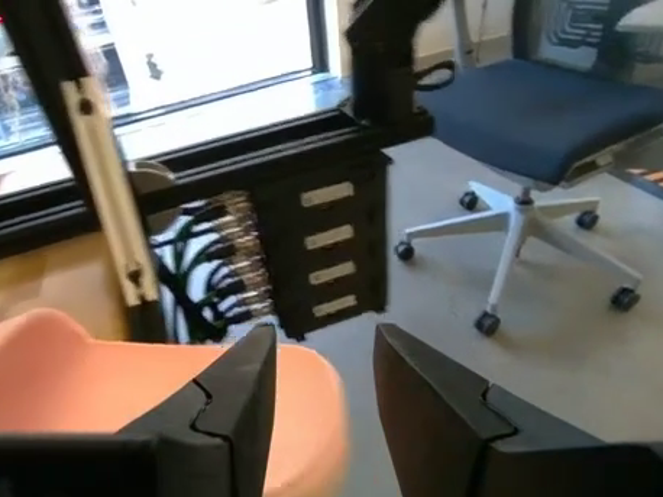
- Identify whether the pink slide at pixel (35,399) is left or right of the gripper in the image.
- left
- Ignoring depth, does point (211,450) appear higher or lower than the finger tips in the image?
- lower
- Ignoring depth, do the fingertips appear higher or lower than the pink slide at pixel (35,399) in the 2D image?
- higher
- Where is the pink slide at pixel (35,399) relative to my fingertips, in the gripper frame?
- left by 114 mm, then down by 62 mm, then forward by 65 mm
